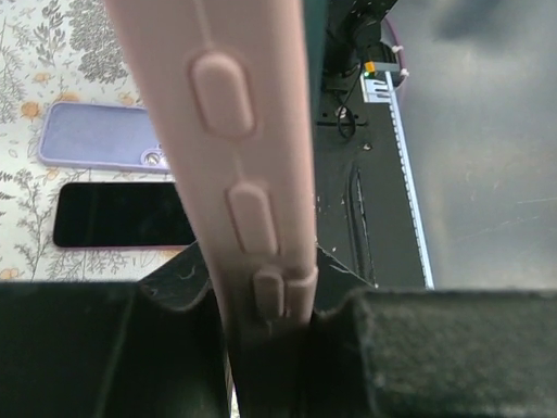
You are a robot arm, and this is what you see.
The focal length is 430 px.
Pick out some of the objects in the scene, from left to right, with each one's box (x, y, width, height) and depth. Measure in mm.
lavender phone case: [39, 102, 130, 71]; 463 mm
black smartphone: [53, 182, 142, 67]; 435 mm

